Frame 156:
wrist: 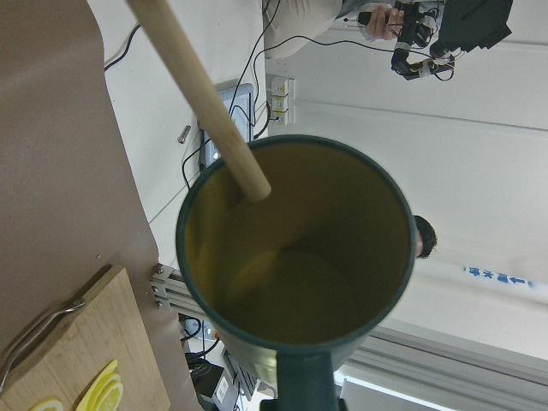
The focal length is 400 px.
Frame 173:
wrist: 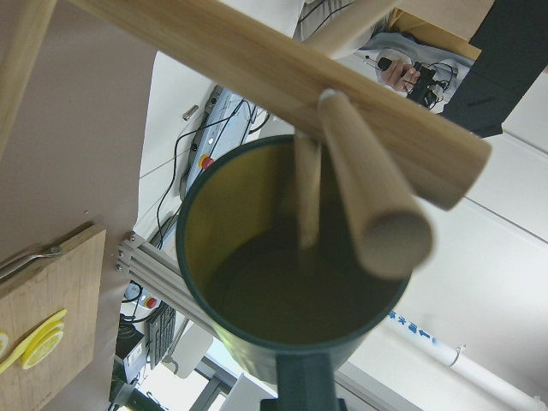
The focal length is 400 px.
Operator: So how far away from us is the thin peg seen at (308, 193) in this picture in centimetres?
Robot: roughly 14.3 centimetres
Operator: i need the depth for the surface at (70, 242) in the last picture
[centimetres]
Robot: roughly 46.2 centimetres
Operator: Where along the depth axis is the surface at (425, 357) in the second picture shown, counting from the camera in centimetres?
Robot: roughly 255.9 centimetres
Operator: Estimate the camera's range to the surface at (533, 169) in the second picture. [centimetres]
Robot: roughly 214.9 centimetres
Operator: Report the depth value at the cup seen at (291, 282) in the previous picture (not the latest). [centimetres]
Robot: roughly 18.1 centimetres
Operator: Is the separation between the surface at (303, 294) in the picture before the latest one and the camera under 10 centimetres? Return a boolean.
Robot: false
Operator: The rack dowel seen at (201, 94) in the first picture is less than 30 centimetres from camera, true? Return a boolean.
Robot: true
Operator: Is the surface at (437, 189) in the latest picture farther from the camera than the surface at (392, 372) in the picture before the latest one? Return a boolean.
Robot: false
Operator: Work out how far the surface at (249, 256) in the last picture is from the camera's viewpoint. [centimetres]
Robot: roughly 18.1 centimetres
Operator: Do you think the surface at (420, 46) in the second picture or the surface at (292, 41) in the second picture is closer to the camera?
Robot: the surface at (292, 41) in the second picture
